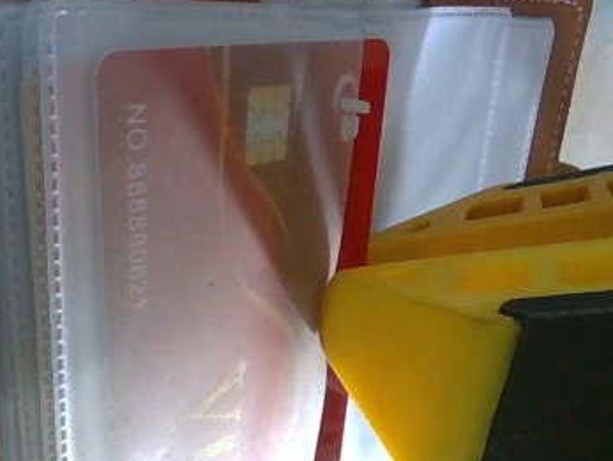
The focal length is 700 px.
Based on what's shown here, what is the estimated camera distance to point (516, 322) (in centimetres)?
8.7

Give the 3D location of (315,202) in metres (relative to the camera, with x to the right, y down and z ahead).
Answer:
(0.001, -0.004, 0.110)

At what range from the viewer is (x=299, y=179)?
0.11m

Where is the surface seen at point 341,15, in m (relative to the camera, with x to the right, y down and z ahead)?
(0.005, -0.031, 0.104)

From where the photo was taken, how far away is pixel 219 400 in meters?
0.11

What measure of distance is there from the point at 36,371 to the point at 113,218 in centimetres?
2.1

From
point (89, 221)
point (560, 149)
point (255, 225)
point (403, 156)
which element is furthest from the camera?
point (560, 149)

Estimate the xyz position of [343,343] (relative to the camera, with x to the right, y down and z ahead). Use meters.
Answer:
(0.006, 0.019, 0.115)

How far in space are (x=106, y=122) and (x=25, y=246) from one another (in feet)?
0.06

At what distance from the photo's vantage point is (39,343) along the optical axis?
0.08m

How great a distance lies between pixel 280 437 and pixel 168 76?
0.223ft

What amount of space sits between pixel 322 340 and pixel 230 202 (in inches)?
1.40

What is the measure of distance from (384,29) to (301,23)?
24mm

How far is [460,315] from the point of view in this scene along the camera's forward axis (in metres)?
0.09

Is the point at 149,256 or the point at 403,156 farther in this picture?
the point at 403,156

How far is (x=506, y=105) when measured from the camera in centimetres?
16.0

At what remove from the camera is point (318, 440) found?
132mm

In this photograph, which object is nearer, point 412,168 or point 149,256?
point 149,256

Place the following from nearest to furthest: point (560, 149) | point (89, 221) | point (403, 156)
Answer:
point (89, 221)
point (403, 156)
point (560, 149)

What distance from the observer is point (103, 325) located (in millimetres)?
85

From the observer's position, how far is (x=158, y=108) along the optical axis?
0.272ft

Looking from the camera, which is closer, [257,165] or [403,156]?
[257,165]

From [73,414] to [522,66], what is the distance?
0.12 meters
